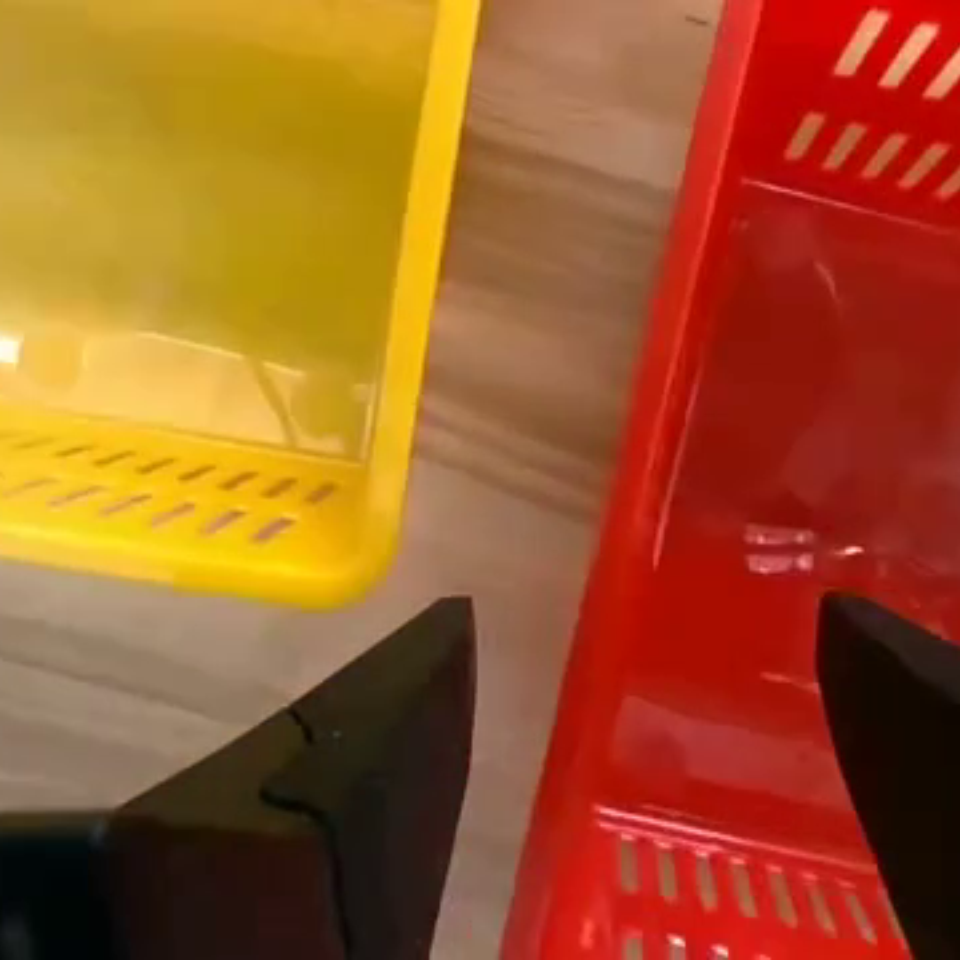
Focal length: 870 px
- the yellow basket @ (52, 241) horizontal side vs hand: left
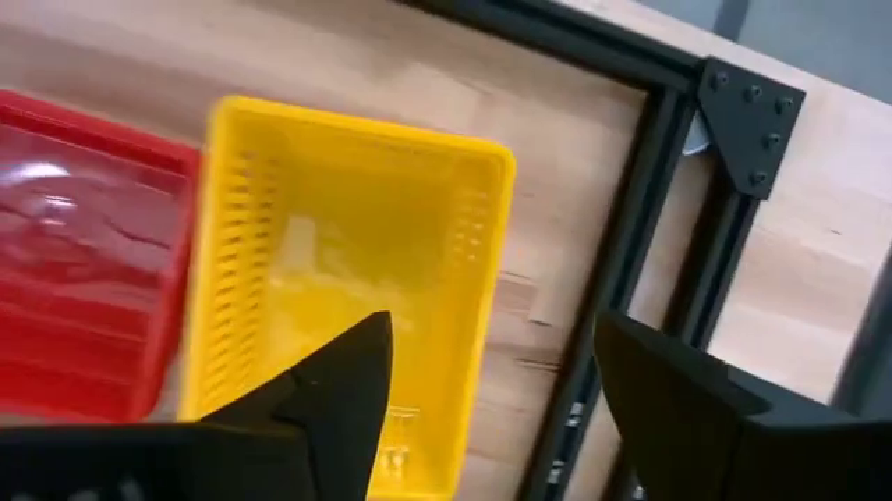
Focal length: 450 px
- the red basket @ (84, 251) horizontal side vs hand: left
